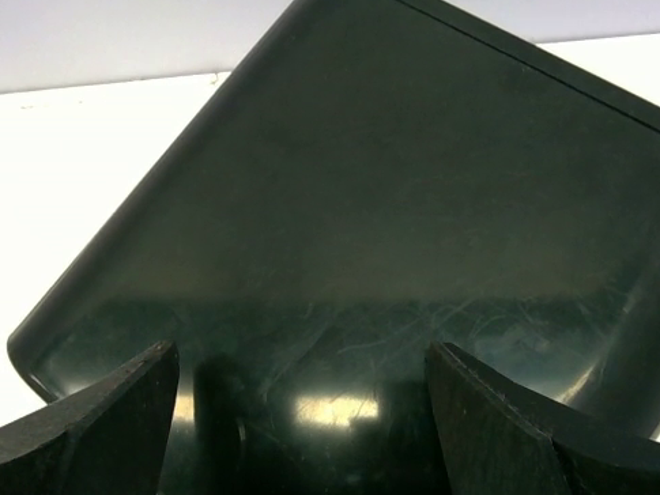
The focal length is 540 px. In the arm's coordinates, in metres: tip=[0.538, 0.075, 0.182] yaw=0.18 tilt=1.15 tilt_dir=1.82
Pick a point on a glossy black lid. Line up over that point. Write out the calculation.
Glossy black lid: pixel (411, 215)
Going straight down, the gripper lands at: (308, 364)
Gap right in the picture ≈ 0.033 m
Gap up in the picture ≈ 0.046 m
Picture right, in the arm's axes = (cos(yaw), sin(yaw)) = (cos(0.18), sin(0.18)) = (0.984, 0.179)
Picture up, in the arm's axes = (-sin(yaw), cos(yaw)) = (-0.179, 0.984)
Move = gap right * picture right + gap up * picture up = 0.033 * (0.984, 0.179) + 0.046 * (-0.179, 0.984) = (0.024, 0.051) m
Goal = tip + move = (0.538, 0.075) + (0.024, 0.051) = (0.562, 0.126) m
Distance to move = sqrt(0.024^2 + 0.051^2) = 0.056 m
Already lined up (within 0.02 m)? 0.056 >= 0.02, so no
